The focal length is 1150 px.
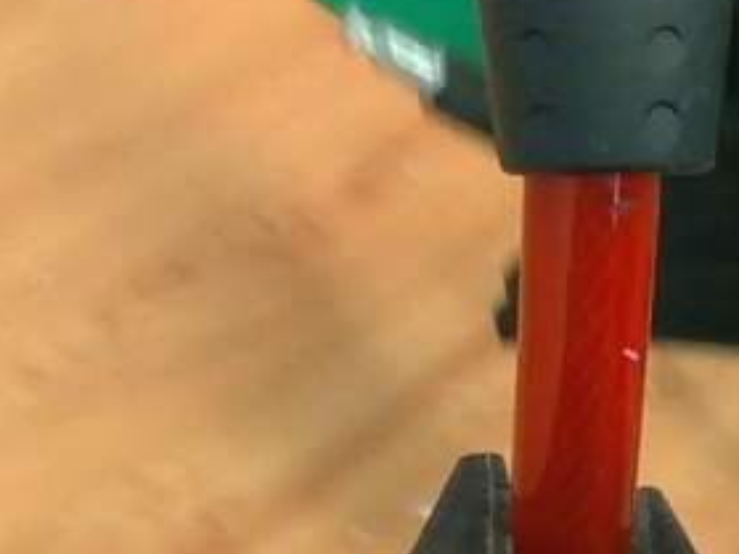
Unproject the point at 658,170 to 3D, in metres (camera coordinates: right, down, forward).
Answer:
(0.025, -0.009, 0.096)

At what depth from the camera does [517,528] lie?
4.33 inches

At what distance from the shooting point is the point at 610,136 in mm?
94

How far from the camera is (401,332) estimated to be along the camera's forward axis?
0.490 meters

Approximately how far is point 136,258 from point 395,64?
5.88 inches

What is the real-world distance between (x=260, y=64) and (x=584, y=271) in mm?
467

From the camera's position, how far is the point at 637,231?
3.91 inches

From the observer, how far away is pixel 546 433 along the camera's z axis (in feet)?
0.345

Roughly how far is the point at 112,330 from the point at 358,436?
109 millimetres

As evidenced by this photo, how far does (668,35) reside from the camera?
93 mm

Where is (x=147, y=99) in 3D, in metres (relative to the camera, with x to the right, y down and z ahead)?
(-0.095, -0.078, 0.542)

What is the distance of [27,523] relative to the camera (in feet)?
1.492

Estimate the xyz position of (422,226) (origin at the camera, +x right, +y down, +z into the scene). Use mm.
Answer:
(25, -22, 513)

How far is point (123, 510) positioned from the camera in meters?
0.457

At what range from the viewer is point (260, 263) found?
0.504 meters

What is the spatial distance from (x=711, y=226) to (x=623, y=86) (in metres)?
0.179

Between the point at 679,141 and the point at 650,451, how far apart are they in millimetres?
388
